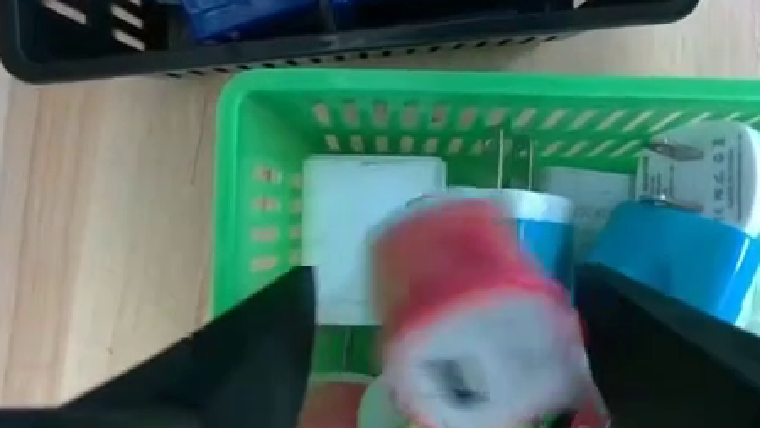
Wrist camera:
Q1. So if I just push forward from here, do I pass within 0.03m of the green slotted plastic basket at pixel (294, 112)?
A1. No.

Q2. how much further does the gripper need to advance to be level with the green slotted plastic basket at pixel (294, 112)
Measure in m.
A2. 0.035m.

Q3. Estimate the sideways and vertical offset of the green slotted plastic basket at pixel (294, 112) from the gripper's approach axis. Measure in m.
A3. Left 0.037m, then up 0.029m.

